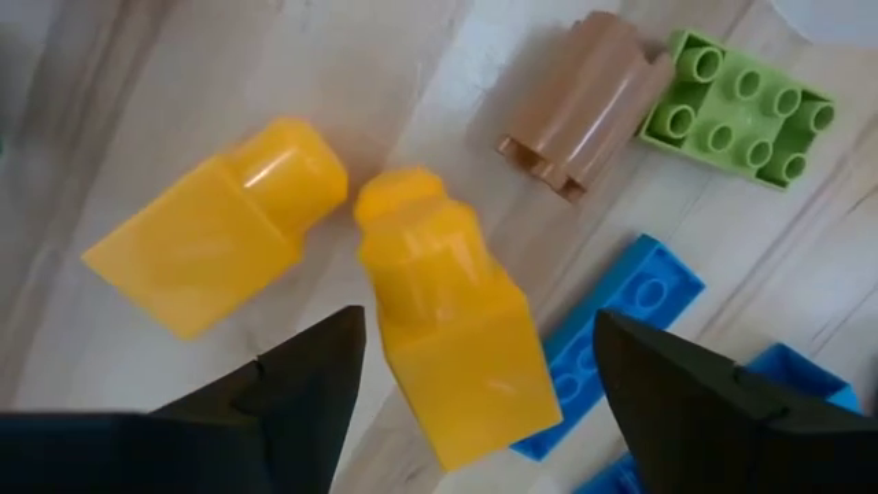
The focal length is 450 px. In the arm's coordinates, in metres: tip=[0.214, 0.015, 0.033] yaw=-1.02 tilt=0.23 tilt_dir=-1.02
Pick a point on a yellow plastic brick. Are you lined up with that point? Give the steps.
Yellow plastic brick: at (453, 330)
Going straight down, the gripper lands at: (483, 324)
Offset right in the image ≈ -0.011 m
Offset up in the image ≈ 0.008 m
Image right, in the arm's axes = (cos(yaw), sin(yaw)) = (cos(-1.02), sin(-1.02)) = (0.523, -0.852)
Image up, in the arm's axes = (-sin(yaw), cos(yaw)) = (0.852, 0.523)
Move = offset right · image right + offset up · image up = -0.011 · (0.523, -0.852) + 0.008 · (0.852, 0.523) = (0.001, 0.014) m
New position = tip + move = (0.214, 0.015) + (0.001, 0.014) = (0.215, 0.029) m
Length of the move = √(0.001² + 0.014²) = 0.014 m
Lined up (within 0.02 m)? 0.014 < 0.02, so yes
